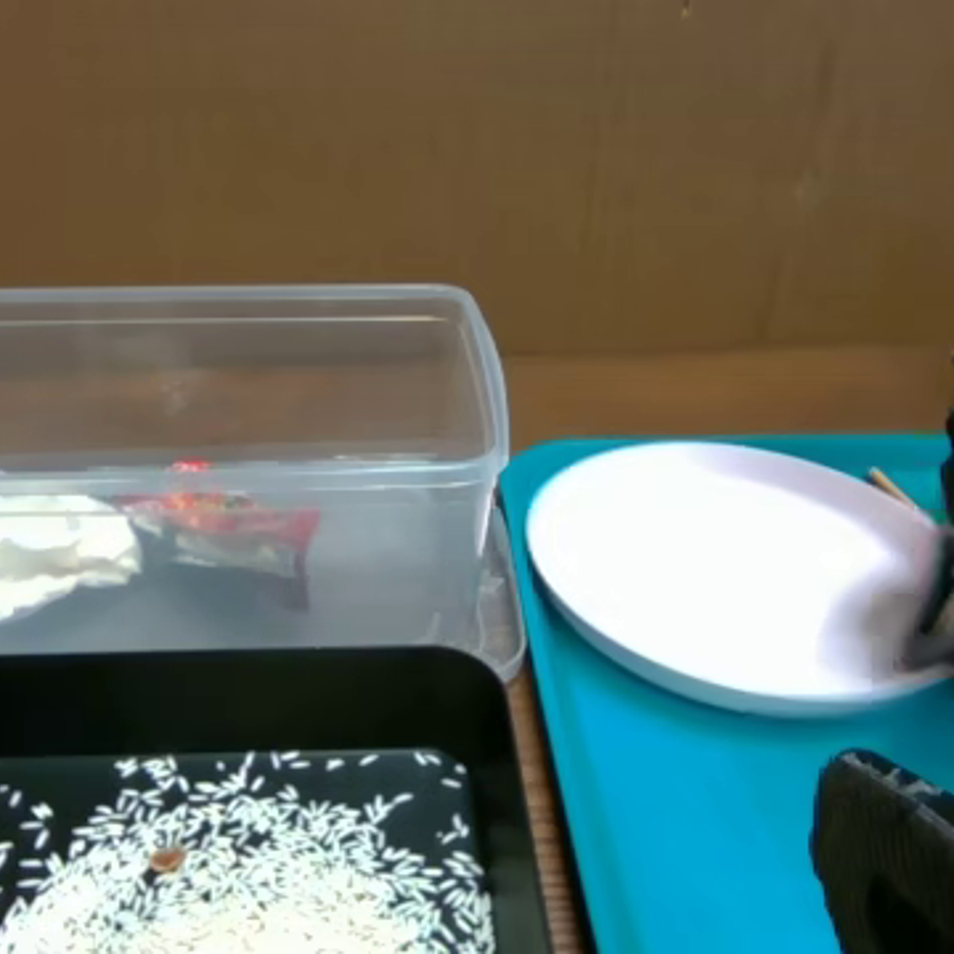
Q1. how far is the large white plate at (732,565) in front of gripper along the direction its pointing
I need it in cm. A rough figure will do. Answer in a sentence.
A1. The large white plate is 26 centimeters ahead.

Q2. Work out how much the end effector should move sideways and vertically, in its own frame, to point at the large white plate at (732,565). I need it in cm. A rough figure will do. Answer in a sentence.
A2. The gripper should go 15 centimeters to the right and 14 centimeters down.

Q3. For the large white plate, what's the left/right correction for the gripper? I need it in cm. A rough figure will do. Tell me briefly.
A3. 15 centimeters to the right.

